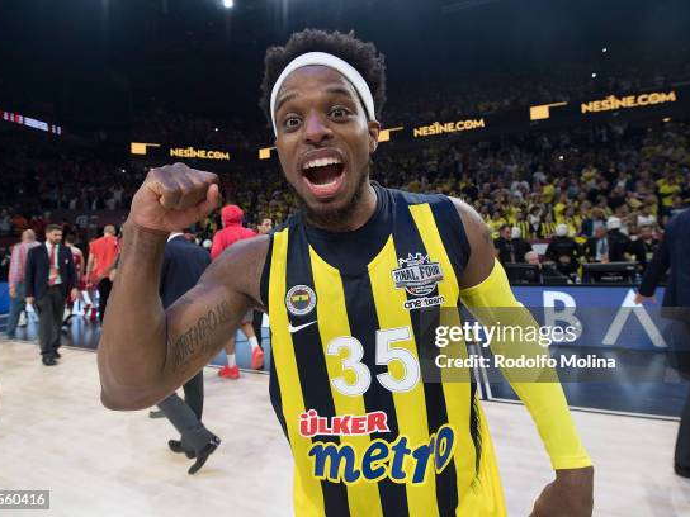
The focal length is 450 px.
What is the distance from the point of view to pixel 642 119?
13.9m

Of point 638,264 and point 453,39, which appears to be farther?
point 453,39

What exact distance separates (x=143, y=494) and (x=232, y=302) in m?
2.50

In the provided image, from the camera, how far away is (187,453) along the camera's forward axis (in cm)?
348

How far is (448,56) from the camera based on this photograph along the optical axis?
20.7 metres

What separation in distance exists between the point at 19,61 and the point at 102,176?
5471mm

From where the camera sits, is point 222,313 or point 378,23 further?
point 378,23

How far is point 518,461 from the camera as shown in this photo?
326 centimetres

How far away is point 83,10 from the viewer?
1577 cm

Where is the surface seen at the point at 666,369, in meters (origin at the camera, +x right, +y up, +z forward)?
(3.45, -1.19, 4.80)

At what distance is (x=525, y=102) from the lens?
1786 centimetres

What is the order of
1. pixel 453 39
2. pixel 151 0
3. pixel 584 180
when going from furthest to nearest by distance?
pixel 453 39, pixel 151 0, pixel 584 180

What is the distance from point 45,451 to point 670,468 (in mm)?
4716

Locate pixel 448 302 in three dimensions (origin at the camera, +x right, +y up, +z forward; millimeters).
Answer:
(282, -119, 1229)

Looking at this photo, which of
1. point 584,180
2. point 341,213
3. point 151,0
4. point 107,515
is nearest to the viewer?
point 341,213

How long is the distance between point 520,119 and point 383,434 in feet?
53.8

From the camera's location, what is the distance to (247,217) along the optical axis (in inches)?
817

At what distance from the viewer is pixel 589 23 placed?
17.7 meters

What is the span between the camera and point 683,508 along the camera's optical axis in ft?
8.63

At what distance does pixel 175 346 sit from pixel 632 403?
4543 mm

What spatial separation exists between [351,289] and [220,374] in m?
4.85

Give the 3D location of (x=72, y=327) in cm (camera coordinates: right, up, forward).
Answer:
(-542, -138, 908)

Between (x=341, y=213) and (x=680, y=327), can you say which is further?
(x=680, y=327)
